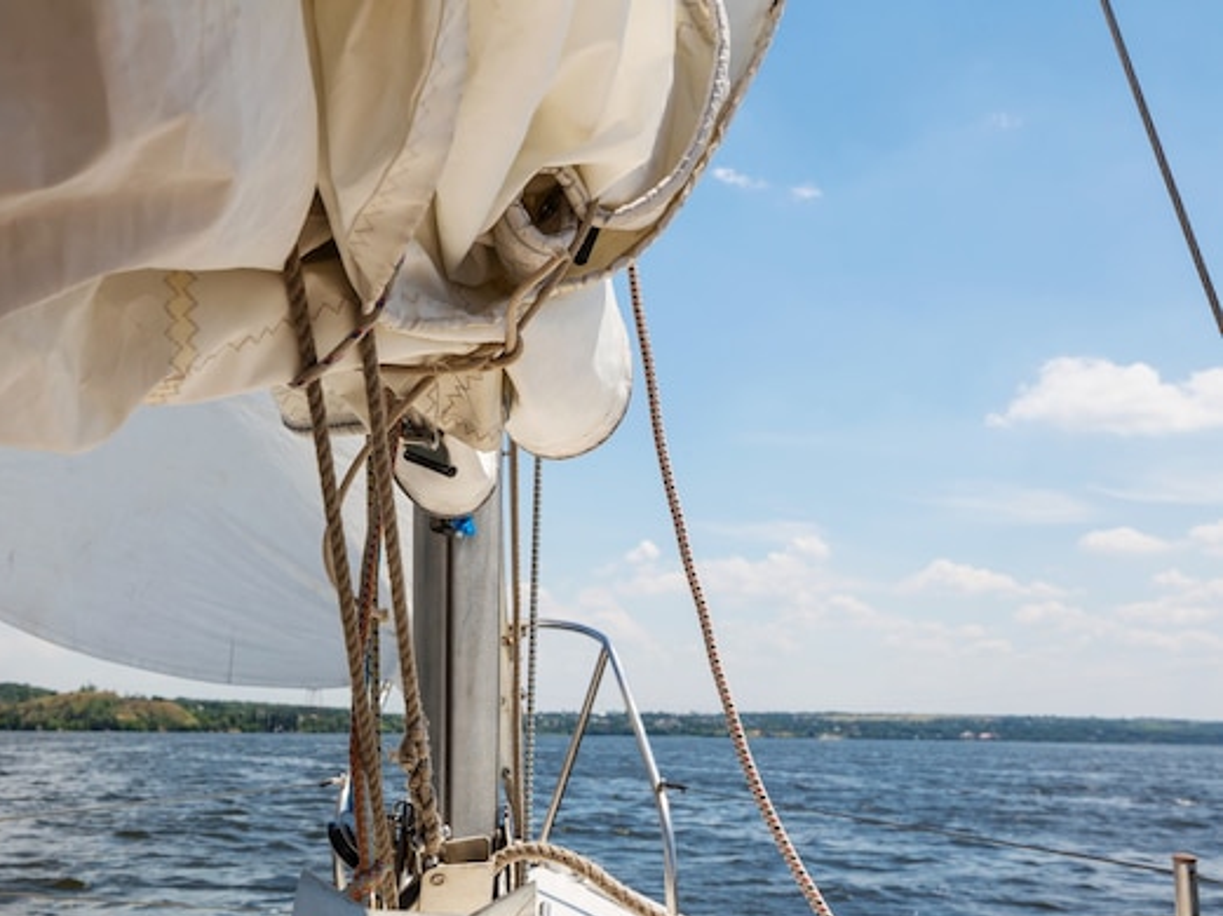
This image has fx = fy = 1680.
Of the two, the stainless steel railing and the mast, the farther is the stainless steel railing.
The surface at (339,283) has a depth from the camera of 4.9 feet.
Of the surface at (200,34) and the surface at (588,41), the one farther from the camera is the surface at (588,41).
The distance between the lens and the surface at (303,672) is 12.8 feet.
